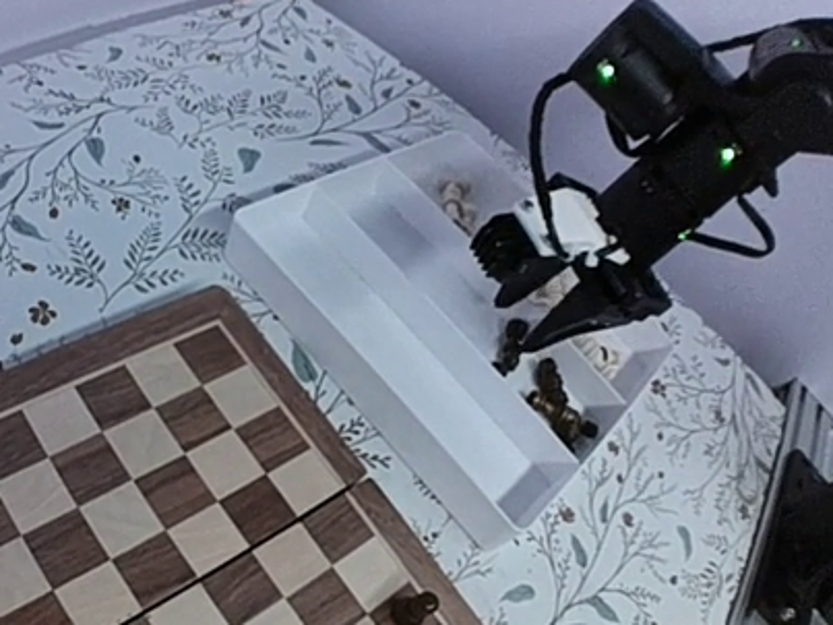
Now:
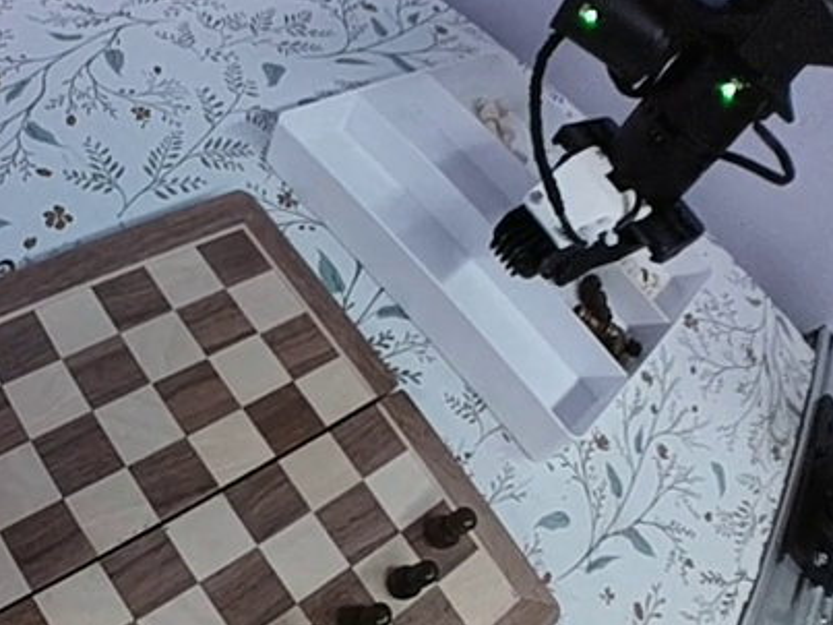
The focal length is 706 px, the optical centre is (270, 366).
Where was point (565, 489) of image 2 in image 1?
[530, 562]
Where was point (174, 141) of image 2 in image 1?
[153, 233]
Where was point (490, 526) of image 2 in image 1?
[454, 605]
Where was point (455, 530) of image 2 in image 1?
[419, 613]
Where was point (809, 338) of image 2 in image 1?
[779, 392]
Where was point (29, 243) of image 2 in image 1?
[16, 339]
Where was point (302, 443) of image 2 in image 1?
[275, 534]
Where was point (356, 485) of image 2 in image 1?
[326, 571]
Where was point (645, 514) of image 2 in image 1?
[610, 582]
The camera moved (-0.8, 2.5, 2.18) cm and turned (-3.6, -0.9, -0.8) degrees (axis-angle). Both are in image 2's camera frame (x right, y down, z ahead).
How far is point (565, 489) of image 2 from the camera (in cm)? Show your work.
Match in image 1: (530, 562)
Lens distortion: too large to triangulate
Depth by eye ≈ 38.4 cm
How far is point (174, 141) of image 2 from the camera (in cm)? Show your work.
Match in image 1: (153, 233)
Lens distortion: too large to triangulate
Depth by eye ≈ 43.3 cm
